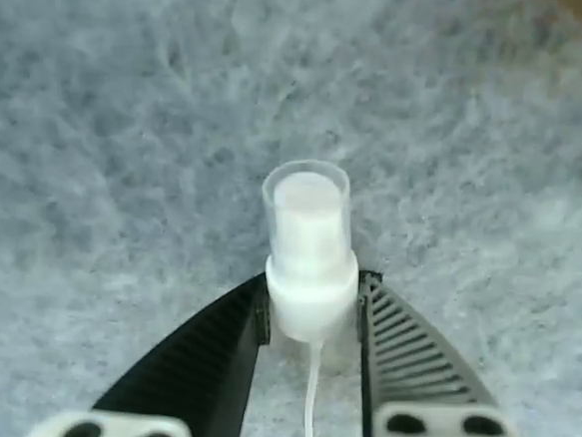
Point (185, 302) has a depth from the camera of 5.0 inches.
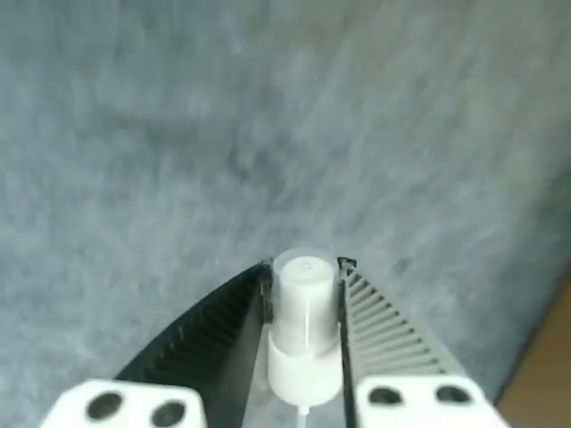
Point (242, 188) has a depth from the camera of 6.0 inches.
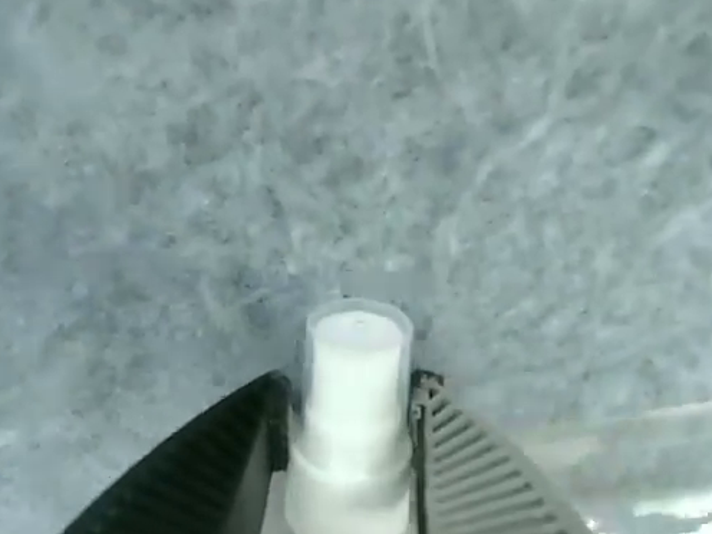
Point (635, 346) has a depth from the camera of 4.9 inches.
